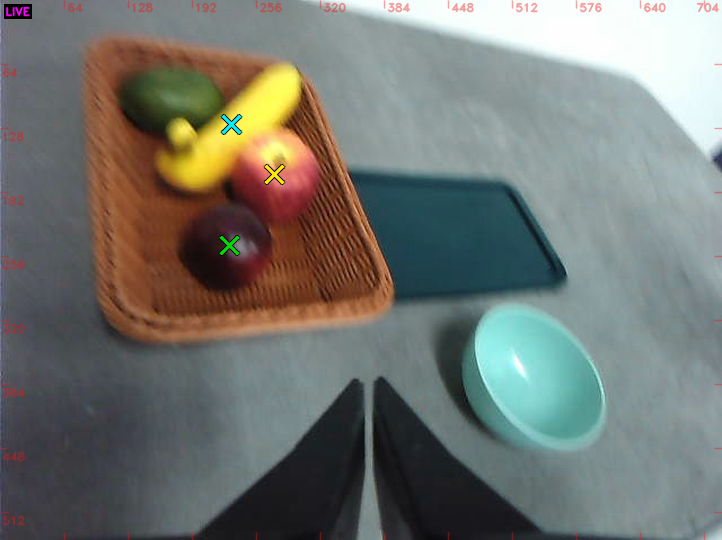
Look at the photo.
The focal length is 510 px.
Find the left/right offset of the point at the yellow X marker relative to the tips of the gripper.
left 0.073 m

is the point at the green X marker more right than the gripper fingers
no

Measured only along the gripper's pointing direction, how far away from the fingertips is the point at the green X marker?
around 0.225 m

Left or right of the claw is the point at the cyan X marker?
left

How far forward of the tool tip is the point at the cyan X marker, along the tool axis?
around 0.336 m

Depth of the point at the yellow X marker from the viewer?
around 0.390 m

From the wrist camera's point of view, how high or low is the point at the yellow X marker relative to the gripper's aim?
up 0.004 m

